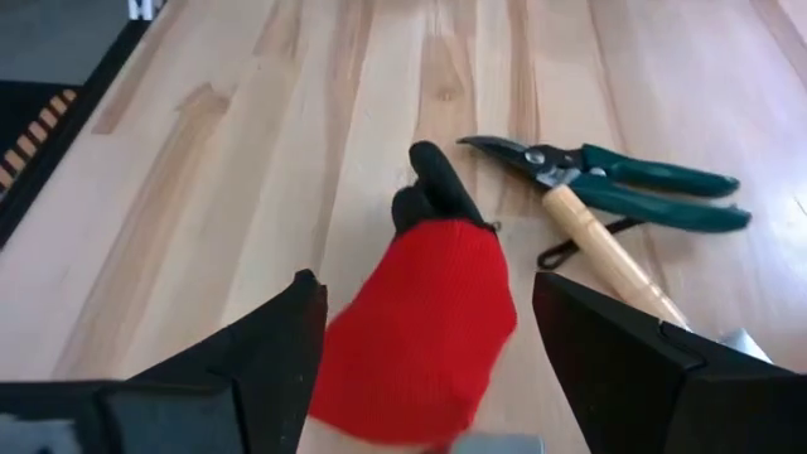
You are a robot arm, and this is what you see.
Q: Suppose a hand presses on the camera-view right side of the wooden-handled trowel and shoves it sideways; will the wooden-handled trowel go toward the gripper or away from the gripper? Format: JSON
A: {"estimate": "toward the gripper"}
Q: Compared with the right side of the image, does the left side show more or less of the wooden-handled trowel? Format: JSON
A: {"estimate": "less"}
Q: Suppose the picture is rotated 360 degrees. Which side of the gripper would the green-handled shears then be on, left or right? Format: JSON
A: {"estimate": "right"}
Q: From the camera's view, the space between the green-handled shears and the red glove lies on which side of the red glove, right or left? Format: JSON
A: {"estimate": "right"}
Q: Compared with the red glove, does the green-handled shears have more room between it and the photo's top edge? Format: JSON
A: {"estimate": "no"}
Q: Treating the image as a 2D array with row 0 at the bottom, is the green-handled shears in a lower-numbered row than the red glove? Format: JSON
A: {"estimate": "no"}
